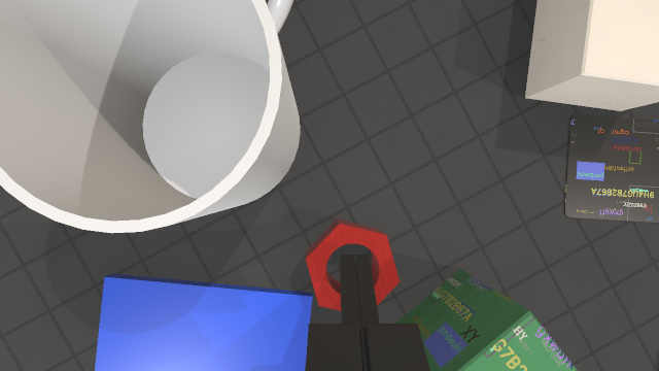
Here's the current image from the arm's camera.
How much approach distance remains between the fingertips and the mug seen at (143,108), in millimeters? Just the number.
51
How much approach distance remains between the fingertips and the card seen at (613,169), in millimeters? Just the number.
49
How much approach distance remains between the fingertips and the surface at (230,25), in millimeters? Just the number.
34
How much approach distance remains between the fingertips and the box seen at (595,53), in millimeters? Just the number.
36
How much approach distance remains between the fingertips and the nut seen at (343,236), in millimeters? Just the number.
12
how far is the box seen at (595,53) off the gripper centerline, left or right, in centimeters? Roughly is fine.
right by 10
